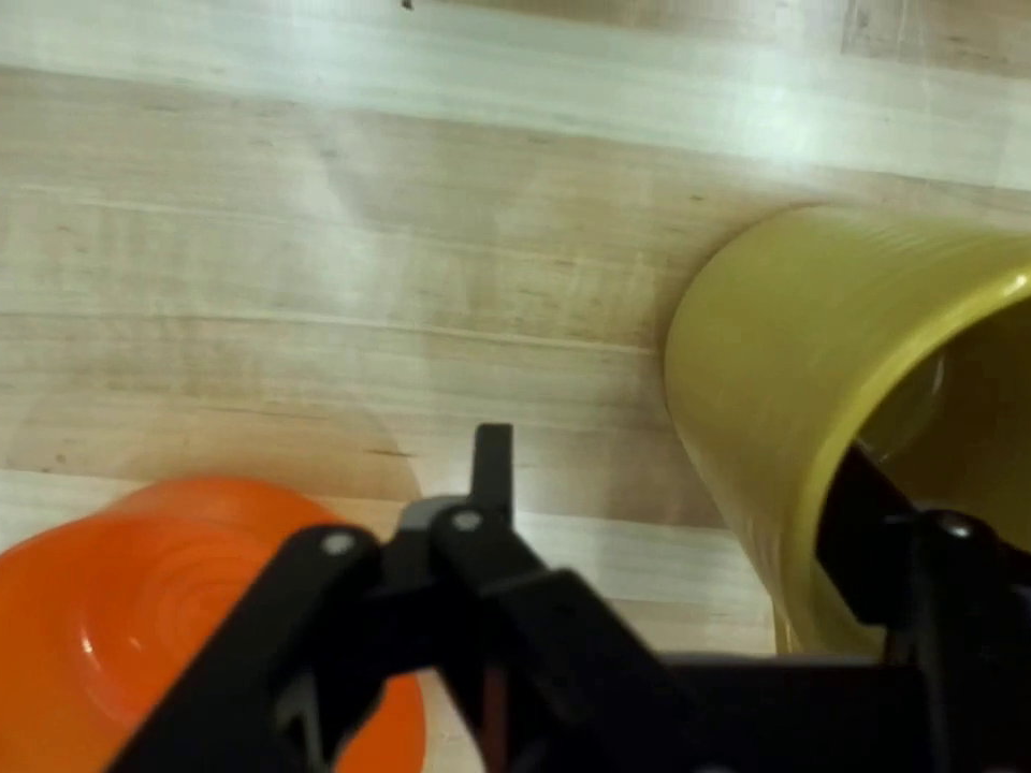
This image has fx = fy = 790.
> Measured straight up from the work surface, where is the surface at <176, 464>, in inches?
About 0 inches
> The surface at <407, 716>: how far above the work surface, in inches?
About 2 inches
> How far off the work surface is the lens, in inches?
About 8 inches
